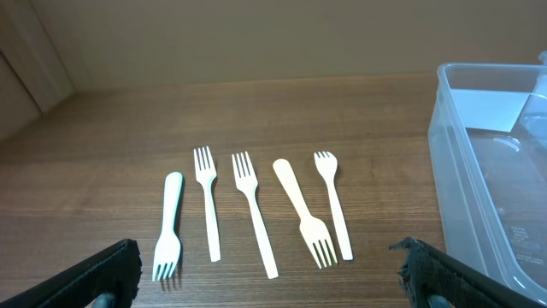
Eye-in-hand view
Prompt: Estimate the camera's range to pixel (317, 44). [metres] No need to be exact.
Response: About 0.56 metres.

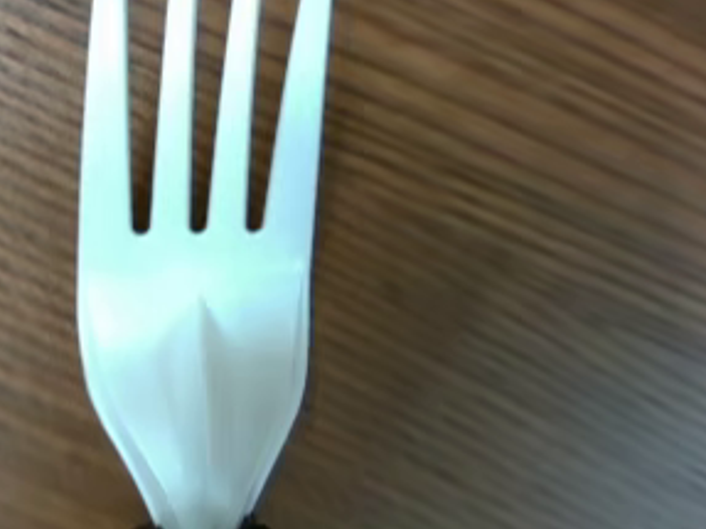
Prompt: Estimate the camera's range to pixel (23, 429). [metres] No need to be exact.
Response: About 0.09 metres.

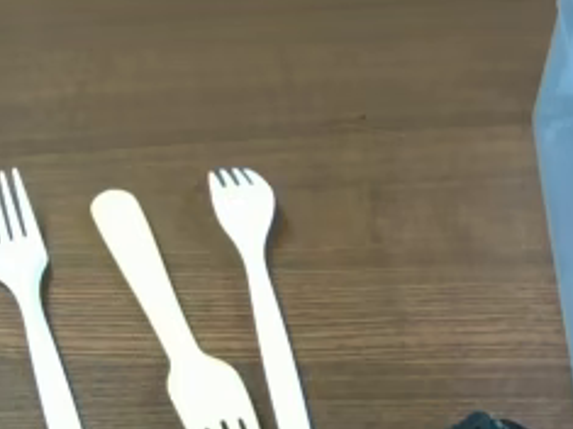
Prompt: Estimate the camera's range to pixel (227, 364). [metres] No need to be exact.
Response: About 0.30 metres.

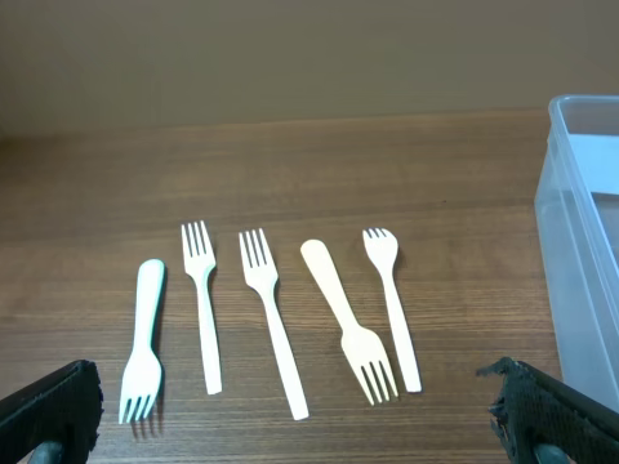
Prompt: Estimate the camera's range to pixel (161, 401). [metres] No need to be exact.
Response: About 0.27 metres.

